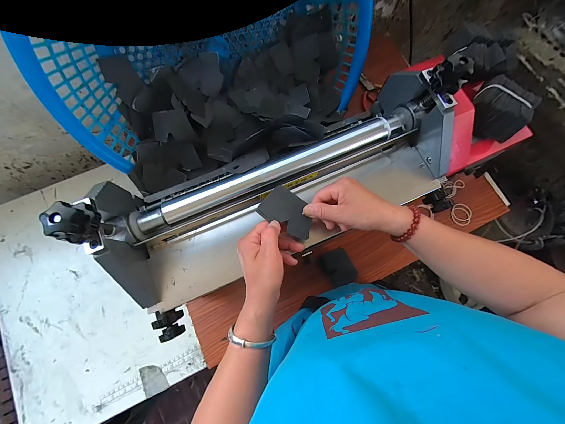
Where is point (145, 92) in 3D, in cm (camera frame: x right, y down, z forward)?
(-26.5, -23.1, 47.0)

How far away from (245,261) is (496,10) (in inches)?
35.02

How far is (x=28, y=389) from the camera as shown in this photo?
49.5cm

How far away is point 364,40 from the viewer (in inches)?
18.17

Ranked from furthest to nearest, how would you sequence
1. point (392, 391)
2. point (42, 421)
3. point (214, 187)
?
point (42, 421), point (214, 187), point (392, 391)

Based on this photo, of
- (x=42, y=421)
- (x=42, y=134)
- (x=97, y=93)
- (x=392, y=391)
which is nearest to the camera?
(x=392, y=391)

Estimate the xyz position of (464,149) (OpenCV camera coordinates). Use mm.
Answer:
(325, -112, 434)

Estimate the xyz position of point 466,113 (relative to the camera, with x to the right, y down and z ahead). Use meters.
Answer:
(0.304, -0.162, 0.401)

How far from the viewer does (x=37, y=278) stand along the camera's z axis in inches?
21.60

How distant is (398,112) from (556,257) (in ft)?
4.33

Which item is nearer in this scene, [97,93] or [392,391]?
[392,391]

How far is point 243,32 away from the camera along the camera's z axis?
1.571ft

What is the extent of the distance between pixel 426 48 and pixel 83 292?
1354 mm

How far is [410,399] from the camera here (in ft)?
0.51

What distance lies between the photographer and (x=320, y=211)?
0.34 meters

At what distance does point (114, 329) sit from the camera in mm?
525

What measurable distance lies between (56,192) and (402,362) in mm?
785

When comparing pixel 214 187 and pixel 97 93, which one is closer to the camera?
pixel 214 187

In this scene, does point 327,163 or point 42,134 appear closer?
point 327,163

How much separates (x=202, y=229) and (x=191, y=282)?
0.08 m

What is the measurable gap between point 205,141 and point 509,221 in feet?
3.94

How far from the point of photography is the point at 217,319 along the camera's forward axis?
0.54 metres

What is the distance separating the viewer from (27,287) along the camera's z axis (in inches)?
21.39
